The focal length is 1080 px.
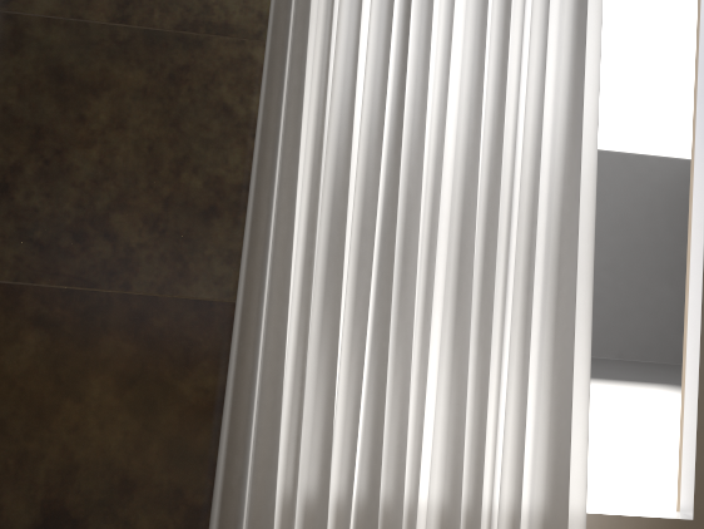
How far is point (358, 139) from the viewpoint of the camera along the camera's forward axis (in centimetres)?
149

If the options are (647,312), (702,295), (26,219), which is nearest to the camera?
(26,219)

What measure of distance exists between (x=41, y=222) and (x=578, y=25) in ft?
2.59

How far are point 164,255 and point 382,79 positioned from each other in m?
0.38

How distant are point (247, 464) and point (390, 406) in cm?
20

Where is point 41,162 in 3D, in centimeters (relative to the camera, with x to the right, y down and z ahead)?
(-41, -13, 142)

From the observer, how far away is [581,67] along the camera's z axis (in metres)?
1.54

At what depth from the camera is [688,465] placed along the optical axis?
5.93 feet

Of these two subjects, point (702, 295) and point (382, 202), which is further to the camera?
point (702, 295)

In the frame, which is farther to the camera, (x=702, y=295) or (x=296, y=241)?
(x=702, y=295)

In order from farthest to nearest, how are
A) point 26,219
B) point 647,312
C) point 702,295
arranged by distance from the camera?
1. point 647,312
2. point 702,295
3. point 26,219

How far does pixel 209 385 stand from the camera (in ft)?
4.93

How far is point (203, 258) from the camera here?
1485 mm

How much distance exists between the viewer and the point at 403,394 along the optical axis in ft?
4.96

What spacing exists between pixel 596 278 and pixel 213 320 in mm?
3142

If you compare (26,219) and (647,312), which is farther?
(647,312)

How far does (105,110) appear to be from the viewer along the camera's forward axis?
1435 mm

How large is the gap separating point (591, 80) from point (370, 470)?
621 mm

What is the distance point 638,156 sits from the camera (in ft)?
14.5

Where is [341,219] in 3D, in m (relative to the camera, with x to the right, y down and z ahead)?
(-0.01, -0.06, 1.47)

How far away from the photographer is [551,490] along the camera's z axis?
156cm

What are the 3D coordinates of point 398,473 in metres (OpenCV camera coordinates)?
(0.06, 0.26, 1.52)

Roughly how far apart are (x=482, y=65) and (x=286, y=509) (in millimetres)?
640
